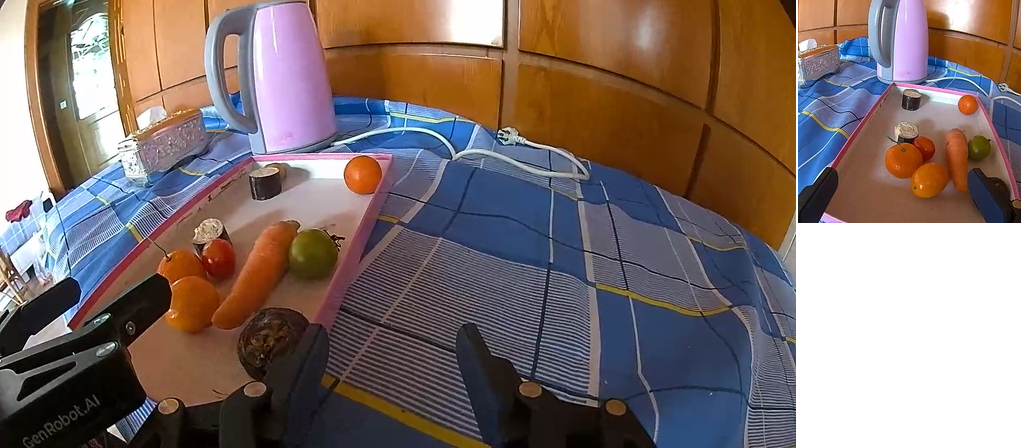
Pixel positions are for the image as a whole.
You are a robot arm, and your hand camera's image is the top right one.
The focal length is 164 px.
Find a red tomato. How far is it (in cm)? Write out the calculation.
Pixel: (925, 147)
Edges: (918, 136), (932, 157)
Apparent span = sqrt((932 - 918)^2 + (157 - 136)^2) = 25 px
Real span ≈ 3.1 cm
Depth = focal length * real span / apparent span = 164 * 3.1 / 25 = 20.3 cm
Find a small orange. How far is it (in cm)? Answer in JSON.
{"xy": [968, 104], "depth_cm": 29.2}
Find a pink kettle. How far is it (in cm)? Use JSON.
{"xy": [901, 39], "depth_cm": 35.5}
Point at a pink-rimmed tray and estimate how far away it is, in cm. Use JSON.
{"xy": [863, 124], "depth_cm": 21.6}
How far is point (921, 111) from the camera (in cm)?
30.5
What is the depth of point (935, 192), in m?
0.143
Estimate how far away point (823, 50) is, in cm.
43.0
